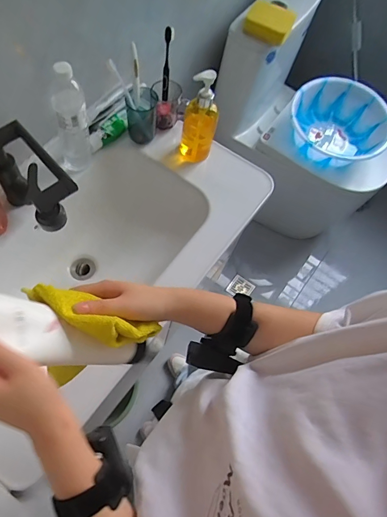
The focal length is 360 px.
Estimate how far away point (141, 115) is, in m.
0.791
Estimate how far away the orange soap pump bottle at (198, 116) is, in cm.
76.5
